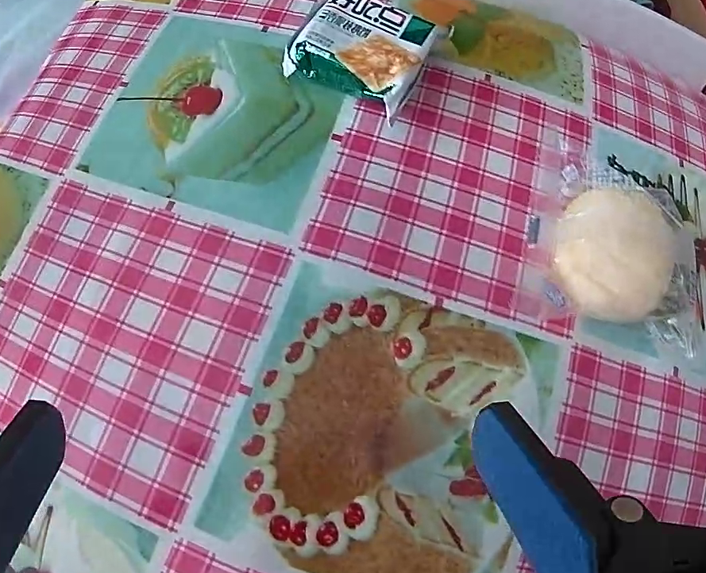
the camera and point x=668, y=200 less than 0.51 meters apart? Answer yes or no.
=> yes
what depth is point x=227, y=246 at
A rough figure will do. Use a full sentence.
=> The depth of point x=227, y=246 is 0.20 meters.
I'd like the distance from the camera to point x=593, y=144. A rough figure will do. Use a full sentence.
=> Point x=593, y=144 appears at a camera distance of 0.23 meters.
